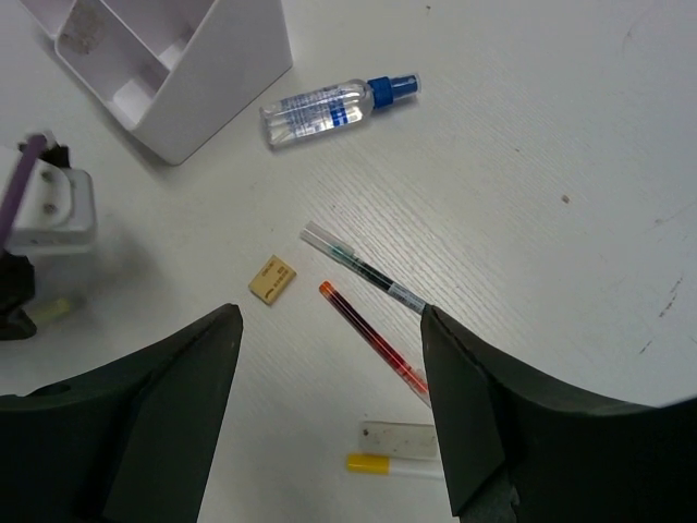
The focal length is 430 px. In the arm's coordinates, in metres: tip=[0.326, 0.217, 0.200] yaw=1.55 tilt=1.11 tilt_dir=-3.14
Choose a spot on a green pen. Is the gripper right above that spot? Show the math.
Green pen: at (359, 265)
Going straight down, the gripper lands at: (351, 341)
Error right in the picture ≈ 0.007 m
Error up in the picture ≈ 0.058 m
Picture right, in the arm's axes = (cos(yaw), sin(yaw)) = (cos(1.55), sin(1.55)) = (0.021, 1.000)
Picture up, in the arm's axes = (-sin(yaw), cos(yaw)) = (-1.000, 0.021)
Move = error right × picture right + error up × picture up = 0.007 × (0.021, 1.000) + 0.058 × (-1.000, 0.021) = (-0.058, 0.008) m
Goal = tip + move = (0.326, 0.217) + (-0.058, 0.008) = (0.268, 0.225) m
Distance to move = √((-0.058)² + 0.008²) = 0.059 m
Lined up (within 0.02 m)? 0.059 ≥ 0.02, so no
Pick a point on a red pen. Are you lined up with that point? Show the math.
Red pen: at (370, 338)
Going straight down, the gripper lands at: (351, 341)
Error right in the picture ≈ 0.015 m
Error up in the picture ≈ 0.001 m
Picture right, in the arm's axes = (cos(yaw), sin(yaw)) = (cos(1.55), sin(1.55)) = (0.021, 1.000)
Picture up, in the arm's axes = (-sin(yaw), cos(yaw)) = (-1.000, 0.021)
Move = error right × picture right + error up × picture up = 0.015 × (0.021, 1.000) + 0.001 × (-1.000, 0.021) = (-0.001, 0.015) m
Goal = tip + move = (0.326, 0.217) + (-0.001, 0.015) = (0.325, 0.232) m
Distance to move = √((-0.001)² + 0.015²) = 0.015 m
Lined up (within 0.02 m)? 0.015 < 0.02, so yes
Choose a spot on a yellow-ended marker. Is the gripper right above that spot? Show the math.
Yellow-ended marker: at (398, 465)
Going straight down, the gripper lands at: (351, 341)
Error right in the picture ≈ 0.034 m
Error up in the picture ≈ -0.090 m
Picture right, in the arm's axes = (cos(yaw), sin(yaw)) = (cos(1.55), sin(1.55)) = (0.021, 1.000)
Picture up, in the arm's axes = (-sin(yaw), cos(yaw)) = (-1.000, 0.021)
Move = error right × picture right + error up × picture up = 0.034 × (0.021, 1.000) + (-0.090) × (-1.000, 0.021) = (0.091, 0.032) m
Goal = tip + move = (0.326, 0.217) + (0.091, 0.032) = (0.417, 0.249) m
Distance to move = √(0.091² + 0.032²) = 0.096 m
Lined up (within 0.02 m)? 0.096 ≥ 0.02, so no
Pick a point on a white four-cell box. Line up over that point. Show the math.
White four-cell box: at (232, 68)
Going straight down, the gripper lands at: (351, 341)
Error right in the picture ≈ -0.088 m
Error up in the picture ≈ 0.197 m
Picture right, in the arm's axes = (cos(yaw), sin(yaw)) = (cos(1.55), sin(1.55)) = (0.021, 1.000)
Picture up, in the arm's axes = (-sin(yaw), cos(yaw)) = (-1.000, 0.021)
Move = error right × picture right + error up × picture up = -0.088 × (0.021, 1.000) + 0.197 × (-1.000, 0.021) = (-0.199, -0.084) m
Goal = tip + move = (0.326, 0.217) + (-0.199, -0.084) = (0.127, 0.133) m
Distance to move = √((-0.199)² + (-0.084)²) = 0.216 m
Lined up before the move (within 0.02 m)? 0.216 ≥ 0.02, so no
